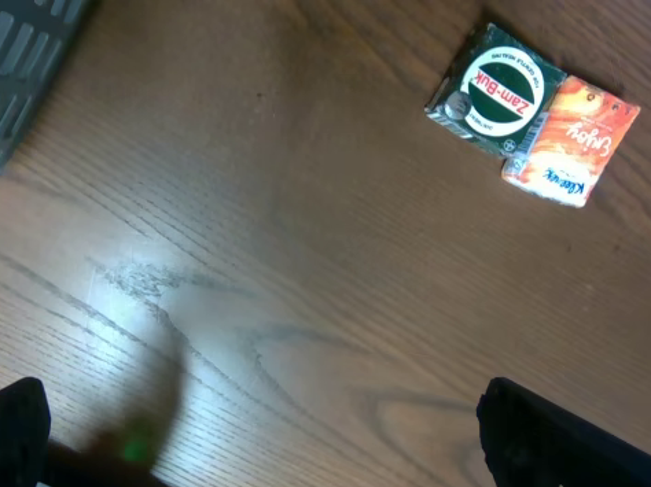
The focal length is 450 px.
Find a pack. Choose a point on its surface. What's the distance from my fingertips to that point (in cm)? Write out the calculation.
Where the fingertips would meet: pixel (255, 405), depth ≈ 9.5 cm
Pack: pixel (572, 137), depth ≈ 28.9 cm
Ahead = object depth - fingertip depth = 28.9 - 9.5 = 19.4 cm
Right of the fingertips ≈ 20.5 cm
Down from the fingertips ≈ -10.6 cm
Distance = √(ahead² + right² + down²) = √(19.4² + 20.5² + (-10.6)²) = 30.1 cm
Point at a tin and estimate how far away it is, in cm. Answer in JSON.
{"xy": [500, 100], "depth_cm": 28.8}
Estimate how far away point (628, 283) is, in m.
0.346
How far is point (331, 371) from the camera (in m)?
0.355
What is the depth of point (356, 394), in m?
0.361
